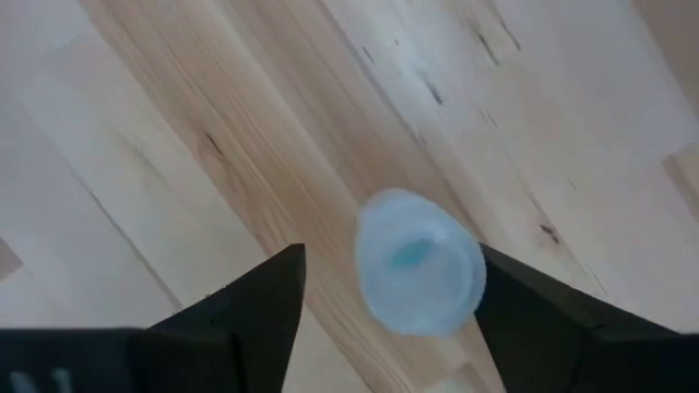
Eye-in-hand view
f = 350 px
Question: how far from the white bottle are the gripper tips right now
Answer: About 0.019 meters

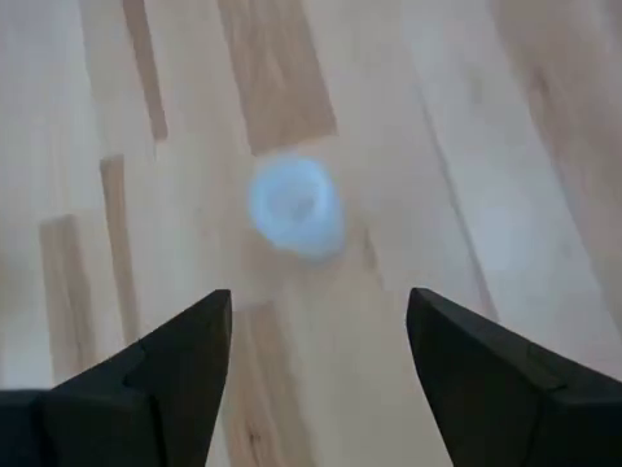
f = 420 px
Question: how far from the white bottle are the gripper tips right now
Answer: About 0.046 meters

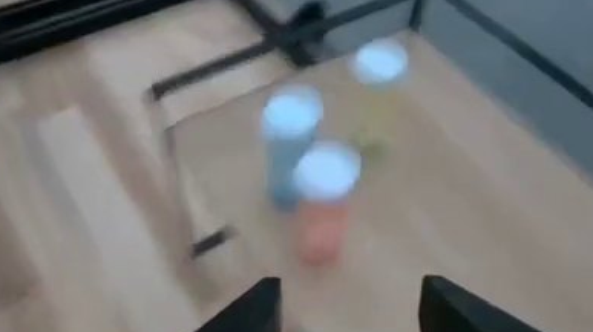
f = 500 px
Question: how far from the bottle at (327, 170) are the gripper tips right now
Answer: About 0.114 meters

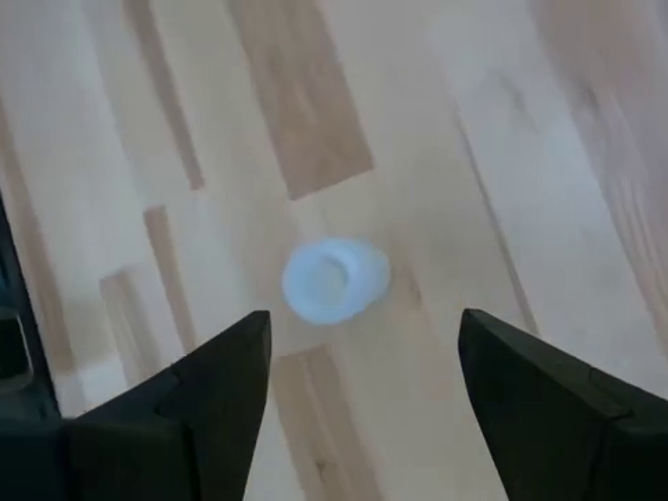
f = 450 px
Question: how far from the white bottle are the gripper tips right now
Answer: About 0.054 meters

